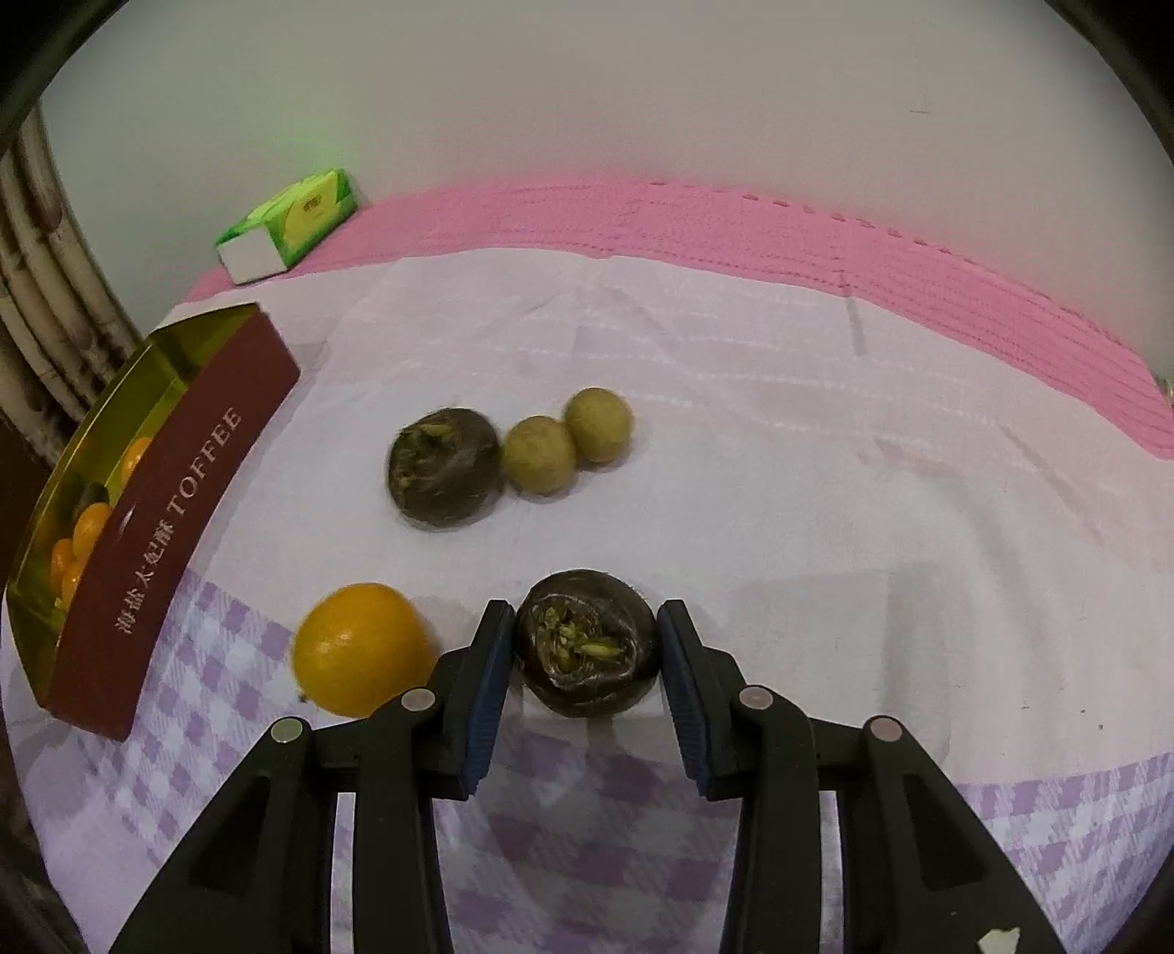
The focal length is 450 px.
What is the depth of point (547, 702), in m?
0.104
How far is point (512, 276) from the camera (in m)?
0.234
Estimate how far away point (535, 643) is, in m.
0.105
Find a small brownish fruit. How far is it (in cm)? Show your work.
Pixel: (540, 448)
Opposite edges: (539, 416), (539, 494)
Size in the image = 494 - 416 = 78 px
True size ~ 2.5 cm
Distance = focal length * true size / size in the image = 450 * 2.5 / 78 = 14.4 cm
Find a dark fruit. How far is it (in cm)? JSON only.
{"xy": [585, 630], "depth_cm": 10.4}
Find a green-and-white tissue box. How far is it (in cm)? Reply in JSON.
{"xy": [275, 236], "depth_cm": 28.4}
